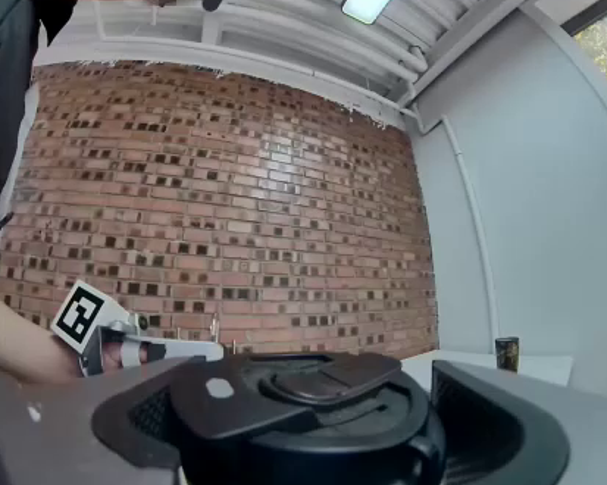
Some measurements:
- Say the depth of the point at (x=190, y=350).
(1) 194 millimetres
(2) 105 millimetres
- 1
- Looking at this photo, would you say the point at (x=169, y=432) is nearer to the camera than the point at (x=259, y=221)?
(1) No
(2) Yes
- 2
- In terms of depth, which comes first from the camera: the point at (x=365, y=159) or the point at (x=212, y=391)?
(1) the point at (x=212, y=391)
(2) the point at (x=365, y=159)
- 1
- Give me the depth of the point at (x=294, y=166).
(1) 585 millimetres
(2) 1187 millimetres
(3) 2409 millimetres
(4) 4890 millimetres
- 2
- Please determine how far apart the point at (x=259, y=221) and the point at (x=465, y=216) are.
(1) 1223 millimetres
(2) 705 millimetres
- 1
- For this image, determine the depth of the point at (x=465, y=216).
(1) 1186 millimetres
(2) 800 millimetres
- 1
